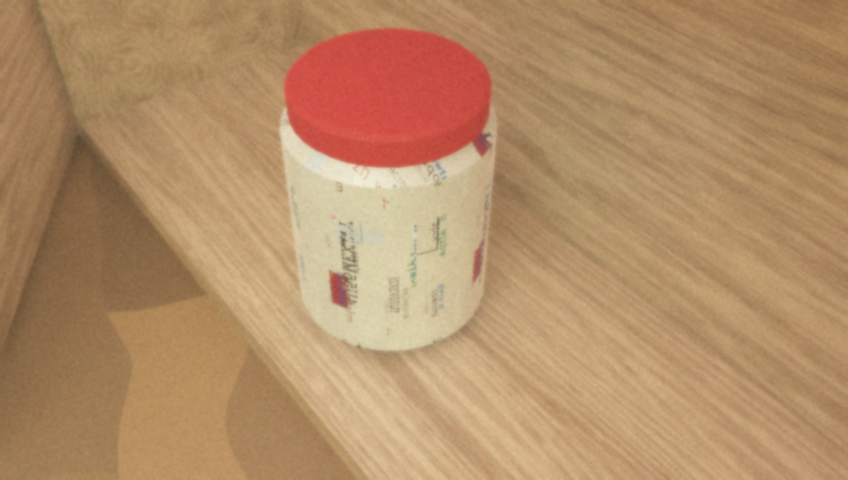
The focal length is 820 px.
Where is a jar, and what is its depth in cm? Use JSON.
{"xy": [389, 184], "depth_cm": 29.9}
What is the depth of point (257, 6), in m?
0.527
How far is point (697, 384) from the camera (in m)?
0.357
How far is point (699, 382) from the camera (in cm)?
35.8
